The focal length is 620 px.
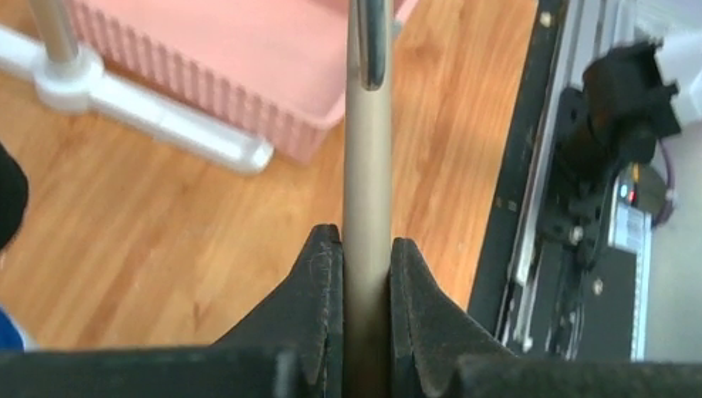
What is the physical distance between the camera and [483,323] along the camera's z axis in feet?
1.738

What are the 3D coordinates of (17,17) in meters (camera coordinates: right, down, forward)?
(-0.306, -0.167, 0.566)

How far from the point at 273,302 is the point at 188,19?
561 mm

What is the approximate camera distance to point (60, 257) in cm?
47.7

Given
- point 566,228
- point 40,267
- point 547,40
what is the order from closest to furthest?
point 40,267
point 566,228
point 547,40

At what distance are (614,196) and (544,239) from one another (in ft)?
0.344

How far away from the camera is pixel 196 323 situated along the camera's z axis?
47.5 cm

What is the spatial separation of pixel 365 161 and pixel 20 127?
1.590 ft

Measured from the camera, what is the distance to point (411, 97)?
62.2 centimetres

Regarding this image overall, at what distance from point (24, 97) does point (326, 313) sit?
1.730 ft

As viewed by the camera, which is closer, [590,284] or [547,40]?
[590,284]

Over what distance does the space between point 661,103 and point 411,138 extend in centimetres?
22.6

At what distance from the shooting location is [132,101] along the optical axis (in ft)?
1.734

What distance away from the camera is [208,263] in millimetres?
498

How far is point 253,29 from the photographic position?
61.6 centimetres

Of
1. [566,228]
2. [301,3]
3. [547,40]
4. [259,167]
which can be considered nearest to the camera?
[259,167]

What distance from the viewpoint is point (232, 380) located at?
36 millimetres

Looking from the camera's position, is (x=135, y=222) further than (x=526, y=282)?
No

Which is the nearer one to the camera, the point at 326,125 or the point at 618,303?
the point at 326,125

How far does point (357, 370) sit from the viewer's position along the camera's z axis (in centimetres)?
10.8

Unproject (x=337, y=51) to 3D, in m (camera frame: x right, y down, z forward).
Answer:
(-0.013, -0.151, 0.626)

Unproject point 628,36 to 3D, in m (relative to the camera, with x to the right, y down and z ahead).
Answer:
(0.348, -0.203, 0.740)

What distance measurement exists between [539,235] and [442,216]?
95 mm
